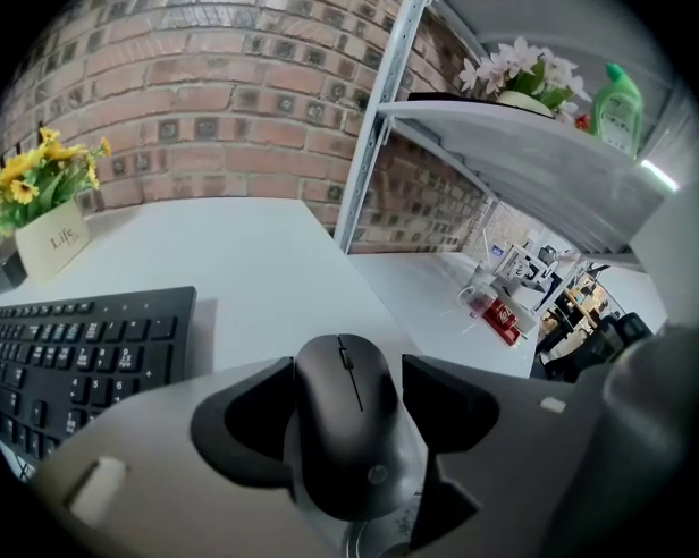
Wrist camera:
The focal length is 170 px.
which one is more distant the point at x=477, y=241 or the point at x=243, y=254
Answer in a sentence. The point at x=477, y=241 is deeper.
What depth would a depth sensor at the camera report for the point at x=473, y=262 in centimeters? Tell me briefly. Looks like 88.4 centimeters.
Find the distance between the point at x=233, y=138 and the camera. Answer in centimeters. Tell me briefly. Roughly 23.8 centimeters.
distance camera the point at x=216, y=348
Answer in centimeters. Answer in a sentence. It's roughly 9.7 centimeters from the lens.
What's the camera depth reading for the point at x=296, y=182 in centimeters? Tell me briefly. Maybe 36.0 centimeters.
If I'm looking through this camera, how far away is the point at x=291, y=267 in centimeters? Tell me briefly. Maybe 18.7 centimeters.
